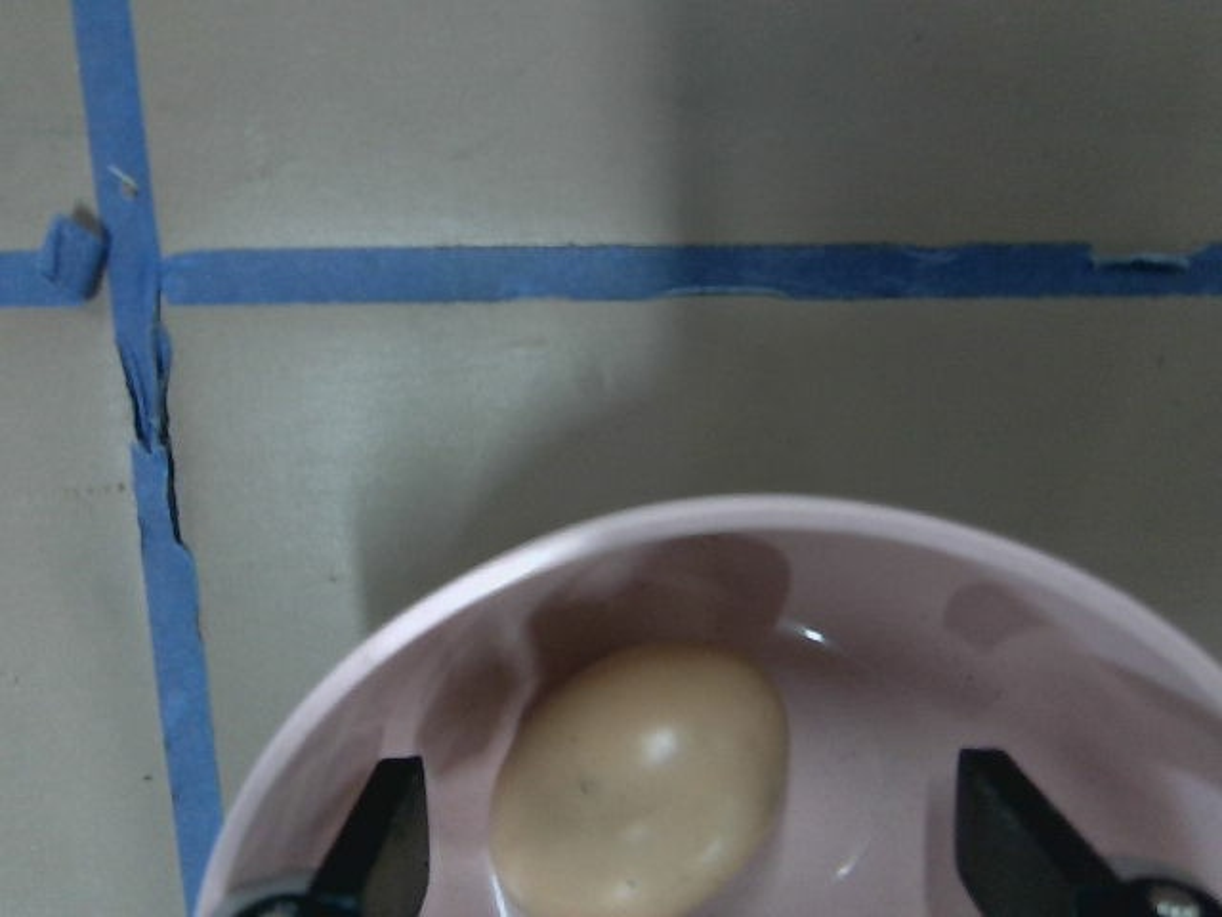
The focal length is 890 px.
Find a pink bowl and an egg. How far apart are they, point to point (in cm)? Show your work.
Pink bowl: at (919, 639), depth ≈ 17.0 cm
Egg: at (638, 791), depth ≈ 15.2 cm
Offset across the image ≈ 5.9 cm
Depth offset = 17.0 - 15.2 = 1.8 cm
Straight-line distance = √(offset across the image² + depth offset²) = √(5.9² + 1.8²) = 6.2 cm
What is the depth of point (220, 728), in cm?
17.9
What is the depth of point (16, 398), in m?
0.164
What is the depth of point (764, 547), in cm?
16.6
